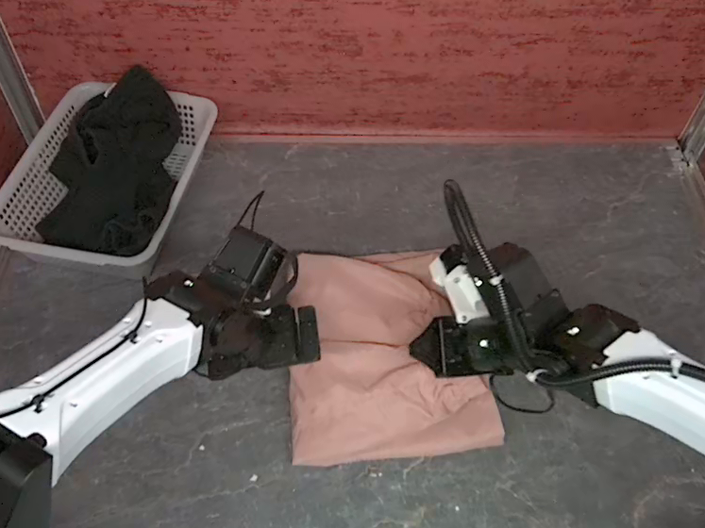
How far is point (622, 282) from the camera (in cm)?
106.9
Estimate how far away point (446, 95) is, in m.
1.19
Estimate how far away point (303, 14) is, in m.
1.06
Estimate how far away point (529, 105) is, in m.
1.21
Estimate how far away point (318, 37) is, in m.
1.09
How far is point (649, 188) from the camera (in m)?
1.18
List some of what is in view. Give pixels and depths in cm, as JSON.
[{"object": "black shorts in basket", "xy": [130, 127], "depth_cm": 113.0}, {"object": "white perforated plastic basket", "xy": [194, 114], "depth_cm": 116.7}]
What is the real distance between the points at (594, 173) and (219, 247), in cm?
66.6
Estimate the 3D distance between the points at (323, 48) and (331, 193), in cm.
24.2
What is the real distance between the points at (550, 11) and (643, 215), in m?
0.37
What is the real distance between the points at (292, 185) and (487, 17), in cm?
41.9
